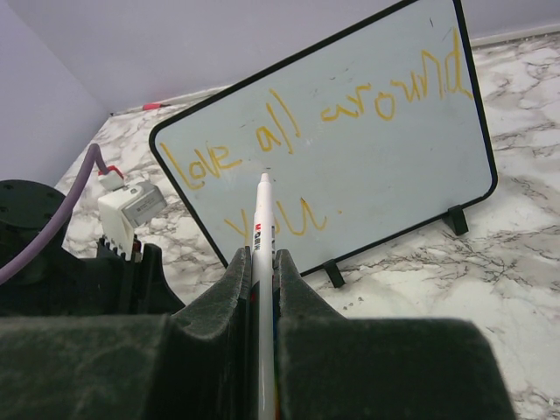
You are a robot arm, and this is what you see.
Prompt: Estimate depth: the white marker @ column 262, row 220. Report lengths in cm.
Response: 15.7 centimetres

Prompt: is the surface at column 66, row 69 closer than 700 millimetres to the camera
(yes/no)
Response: No

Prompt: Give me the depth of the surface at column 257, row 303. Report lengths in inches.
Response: 4.6 inches

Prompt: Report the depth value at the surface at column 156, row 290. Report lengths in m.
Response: 0.355 metres

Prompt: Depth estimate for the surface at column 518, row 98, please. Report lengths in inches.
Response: 17.6 inches

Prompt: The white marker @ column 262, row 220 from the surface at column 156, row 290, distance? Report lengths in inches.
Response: 9.7 inches

